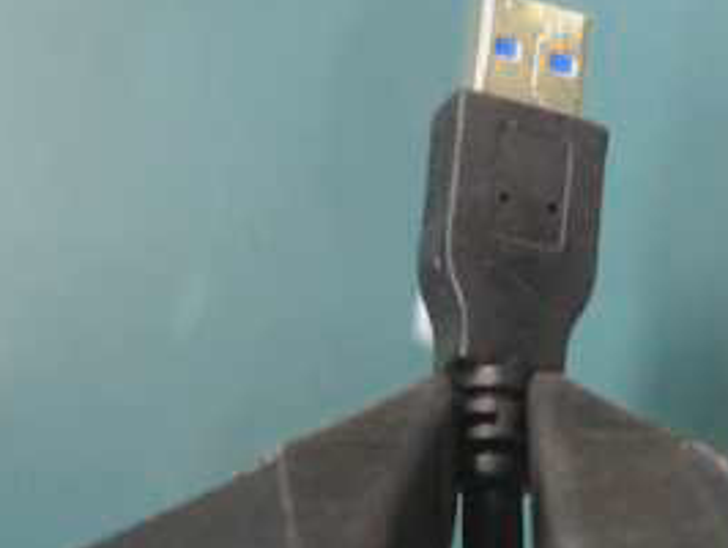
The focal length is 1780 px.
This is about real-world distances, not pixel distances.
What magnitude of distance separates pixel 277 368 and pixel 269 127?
29 mm

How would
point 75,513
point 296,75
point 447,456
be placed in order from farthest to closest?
point 296,75 > point 75,513 > point 447,456

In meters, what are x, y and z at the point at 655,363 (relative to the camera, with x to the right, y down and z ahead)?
(0.033, 0.010, 0.201)

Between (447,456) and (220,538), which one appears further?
(447,456)

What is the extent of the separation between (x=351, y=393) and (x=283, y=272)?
0.052ft

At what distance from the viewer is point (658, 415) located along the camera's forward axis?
19.9cm

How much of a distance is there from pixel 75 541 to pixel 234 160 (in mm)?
47

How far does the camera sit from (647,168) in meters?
0.21

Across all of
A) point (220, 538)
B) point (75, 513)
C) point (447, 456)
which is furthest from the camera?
point (75, 513)

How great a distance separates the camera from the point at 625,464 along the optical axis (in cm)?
12.1

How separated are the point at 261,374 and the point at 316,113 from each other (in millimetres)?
32

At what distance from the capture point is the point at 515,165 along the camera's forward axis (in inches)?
5.98

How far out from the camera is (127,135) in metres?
0.20

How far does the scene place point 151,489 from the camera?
0.19 meters

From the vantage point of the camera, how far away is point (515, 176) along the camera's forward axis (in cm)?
15.2

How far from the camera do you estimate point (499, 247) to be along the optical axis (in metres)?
0.15

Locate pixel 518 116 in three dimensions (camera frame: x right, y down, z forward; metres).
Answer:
(0.013, -0.014, 0.153)

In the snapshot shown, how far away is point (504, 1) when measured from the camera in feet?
0.53

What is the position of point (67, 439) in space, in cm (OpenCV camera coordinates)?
(-3.1, 1.8, 19.1)

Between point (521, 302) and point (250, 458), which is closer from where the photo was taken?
point (521, 302)

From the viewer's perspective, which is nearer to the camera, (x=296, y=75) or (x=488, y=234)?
(x=488, y=234)
